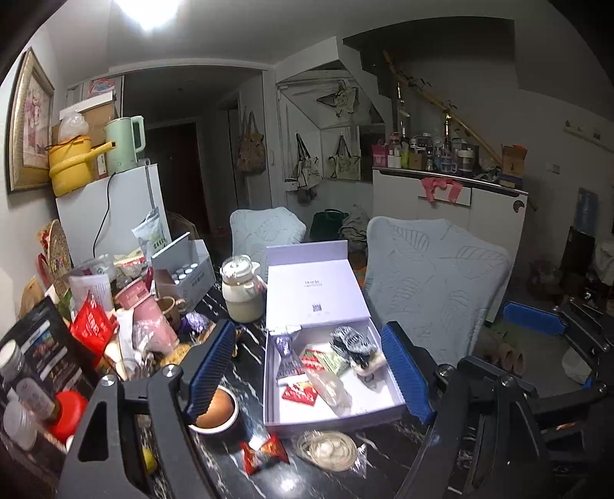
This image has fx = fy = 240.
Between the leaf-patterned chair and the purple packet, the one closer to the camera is the purple packet.
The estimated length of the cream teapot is 7 inches.
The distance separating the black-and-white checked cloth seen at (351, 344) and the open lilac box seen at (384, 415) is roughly 6 inches.
